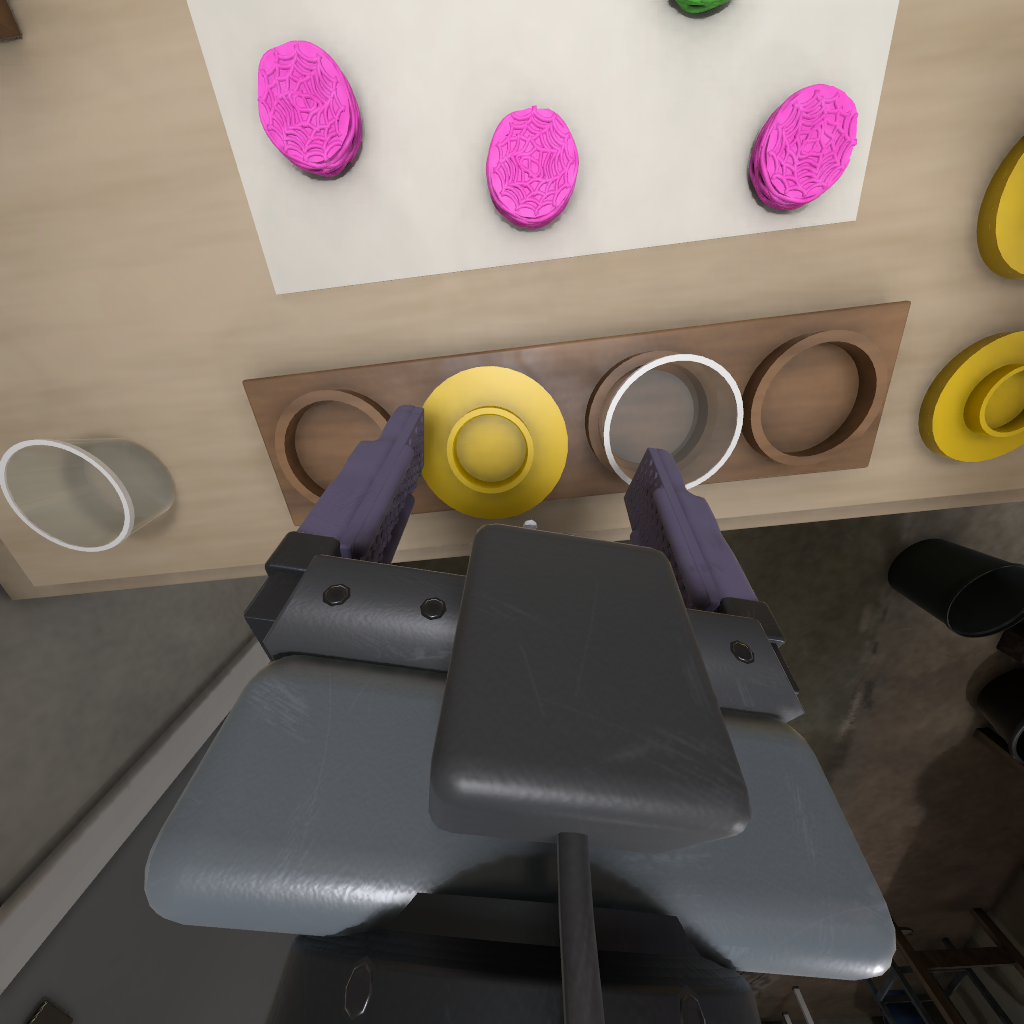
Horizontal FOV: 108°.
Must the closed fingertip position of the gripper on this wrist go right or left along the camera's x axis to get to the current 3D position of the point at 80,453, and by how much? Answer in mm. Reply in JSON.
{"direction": "left", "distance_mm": 262}

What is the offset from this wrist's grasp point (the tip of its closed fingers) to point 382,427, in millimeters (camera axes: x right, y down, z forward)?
(-88, -28, 68)

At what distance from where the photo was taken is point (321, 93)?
0.18m

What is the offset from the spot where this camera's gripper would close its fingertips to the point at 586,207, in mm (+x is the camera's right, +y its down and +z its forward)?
(34, -147, 50)

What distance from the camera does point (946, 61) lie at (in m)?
0.18

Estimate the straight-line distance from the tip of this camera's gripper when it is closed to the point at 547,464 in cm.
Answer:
4.5

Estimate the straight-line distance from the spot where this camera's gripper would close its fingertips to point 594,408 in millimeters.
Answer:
86

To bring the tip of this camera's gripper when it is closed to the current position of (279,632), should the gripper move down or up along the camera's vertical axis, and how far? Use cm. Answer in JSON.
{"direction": "down", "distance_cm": 4.4}

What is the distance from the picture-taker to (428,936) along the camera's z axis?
0.04 meters

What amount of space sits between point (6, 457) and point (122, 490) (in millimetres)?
63

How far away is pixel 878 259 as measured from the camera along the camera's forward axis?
0.709 feet

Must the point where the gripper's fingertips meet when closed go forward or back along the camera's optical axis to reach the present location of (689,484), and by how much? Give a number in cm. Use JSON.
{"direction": "forward", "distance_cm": 5.1}

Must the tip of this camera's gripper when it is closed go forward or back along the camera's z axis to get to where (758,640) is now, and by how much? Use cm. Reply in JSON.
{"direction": "back", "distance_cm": 8.1}

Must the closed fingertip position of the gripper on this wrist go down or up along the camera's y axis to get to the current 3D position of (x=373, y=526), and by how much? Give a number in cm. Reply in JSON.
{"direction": "down", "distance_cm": 2.8}

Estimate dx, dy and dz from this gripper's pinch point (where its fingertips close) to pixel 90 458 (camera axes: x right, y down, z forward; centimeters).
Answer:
(-25.8, -0.8, 6.1)

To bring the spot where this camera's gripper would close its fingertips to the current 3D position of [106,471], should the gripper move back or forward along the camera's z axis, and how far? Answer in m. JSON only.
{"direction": "forward", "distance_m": 0.064}

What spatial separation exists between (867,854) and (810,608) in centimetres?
168.0

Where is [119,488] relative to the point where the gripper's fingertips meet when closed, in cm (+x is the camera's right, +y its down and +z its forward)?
(-24.8, 1.0, 6.8)

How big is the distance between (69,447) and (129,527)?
5.4 cm

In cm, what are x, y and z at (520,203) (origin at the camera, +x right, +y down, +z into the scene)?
(0.4, -16.3, 19.3)
